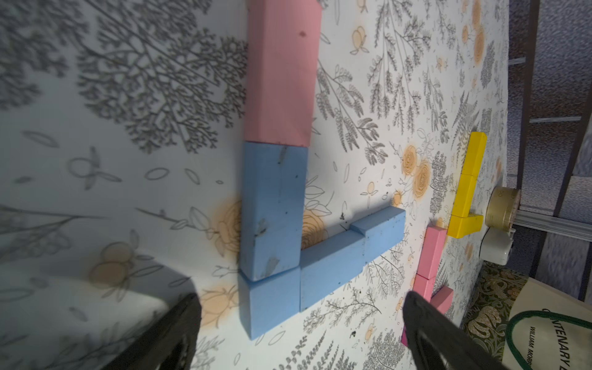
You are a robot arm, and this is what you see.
What lateral offset do the fingertips have to make up to be aligned with the pink block located at (x=284, y=23) (centimeters)? Number only. Use signs: + is right.

-0.6

Teleop check — nudging the hand 5 centimetres forward, would it still be short of the blue brick located at (x=381, y=226)?

Yes

In the image, to point at the light blue block located at (x=274, y=179), up or down for the end effector?

up

